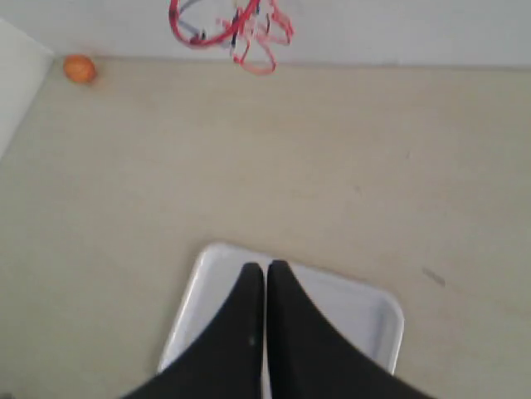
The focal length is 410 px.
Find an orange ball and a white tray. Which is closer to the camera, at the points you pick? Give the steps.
Orange ball: pixel (78, 66), depth ~ 82.5 cm
White tray: pixel (366, 313), depth ~ 40.1 cm
Depths: 40.1 < 82.5
Closer: white tray
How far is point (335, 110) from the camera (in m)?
0.51
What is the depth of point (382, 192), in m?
0.44
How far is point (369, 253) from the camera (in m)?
0.42
